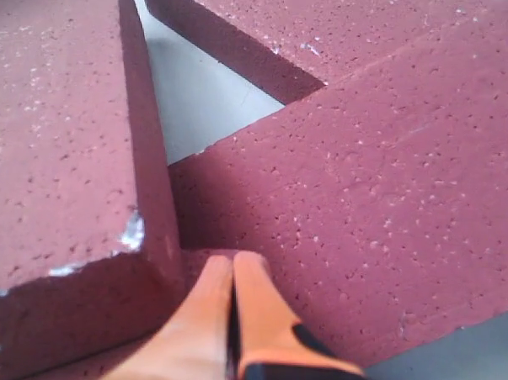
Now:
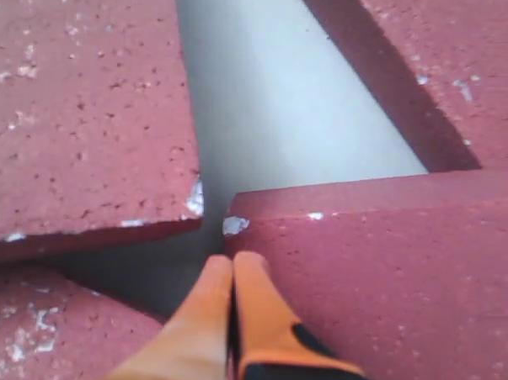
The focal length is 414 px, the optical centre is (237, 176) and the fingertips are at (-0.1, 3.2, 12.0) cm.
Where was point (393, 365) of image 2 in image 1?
[302, 257]
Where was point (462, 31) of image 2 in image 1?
[296, 11]
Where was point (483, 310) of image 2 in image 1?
[352, 178]
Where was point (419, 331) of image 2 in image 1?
[311, 216]
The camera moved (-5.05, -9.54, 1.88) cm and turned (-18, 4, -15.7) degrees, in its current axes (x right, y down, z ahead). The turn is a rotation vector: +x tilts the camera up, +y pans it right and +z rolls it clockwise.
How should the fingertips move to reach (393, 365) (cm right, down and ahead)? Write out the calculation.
In image 1: (302, 257)
Lens distortion: small
Corrected for the turn = (302, 257) rotated by (18, -4, 15.7) degrees = (266, 137)
Disparity in y = 137 - 365 = -228 px
Pixels from centre = 137 - 176 = -39 px
Depth = (focal length * move down - pixels from centre * move ahead) / disparity = (414 * (-9.54) - (-39) * 1.88) / (-228) = (-3949.56 - (-73.32)) / (-228) = -3876.24 / (-228) = 17.0 cm
Right of the camera = (x - centre x) * depth / focal length = (393 - 237) * 17.0 / 414 = 6.4 cm
Down from the camera = (y - centre y) * depth / focal length = (365 - 176) * 17.0 / 414 = 7.8 cm
Offset = (right, down, depth) - fingertips = (6.4, 7.8, 17.0) - (-0.1, 3.2, 12.0) = (6.5, 4.6, 5.0) cm
Would the fingertips close on that exact spot? no
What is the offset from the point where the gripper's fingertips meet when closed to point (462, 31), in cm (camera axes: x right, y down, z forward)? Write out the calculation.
In image 1: (296, 11)
Lens distortion: small
Corrected for the turn = (296, 11) rotated by (18, -4, 15.7) degrees = (345, -138)
Disparity in y = -138 - 31 = -169 px
Pixels from centre = -138 - 176 = -314 px
Depth = (focal length * move down - pixels from centre * move ahead) / disparity = (414 * (-9.54) - (-314) * 1.88) / (-169) = (-3949.56 - (-590.32)) / (-169) = -3359.24 / (-169) = 19.9 cm
Right of the camera = (x - centre x) * depth / focal length = (462 - 237) * 19.9 / 414 = 10.8 cm
Down from the camera = (y - centre y) * depth / focal length = (31 - 176) * 19.9 / 414 = -7.0 cm
Offset = (right, down, depth) - fingertips = (10.8, -7.0, 19.9) - (-0.1, 3.2, 12.0) = (10.9, -10.2, 7.9) cm
Would the fingertips close on that exact spot? no
